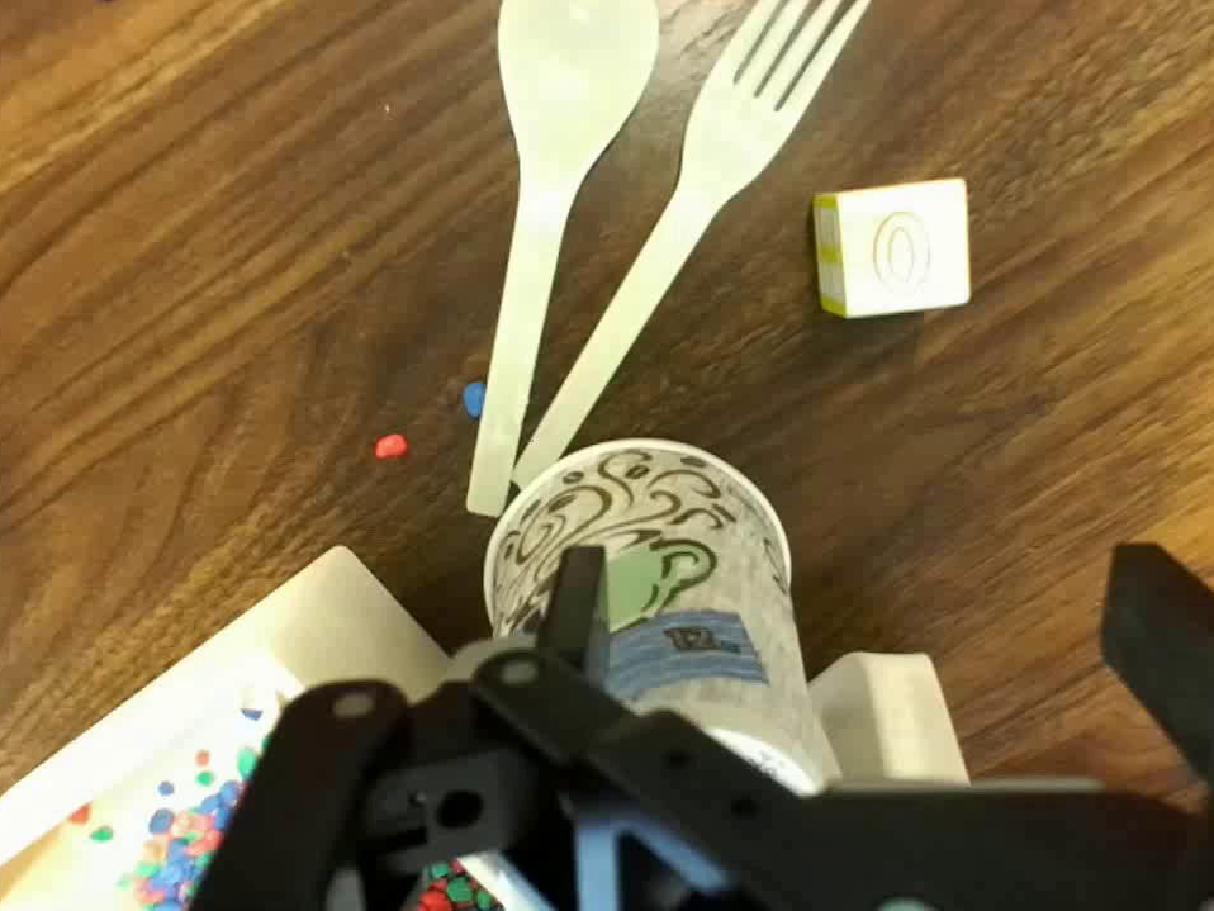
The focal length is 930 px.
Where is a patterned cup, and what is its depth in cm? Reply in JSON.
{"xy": [714, 594], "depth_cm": 19.1}
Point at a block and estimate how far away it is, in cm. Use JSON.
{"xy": [904, 254], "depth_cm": 21.7}
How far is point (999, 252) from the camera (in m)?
0.248
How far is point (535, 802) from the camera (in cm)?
11.5
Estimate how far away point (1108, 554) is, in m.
0.278
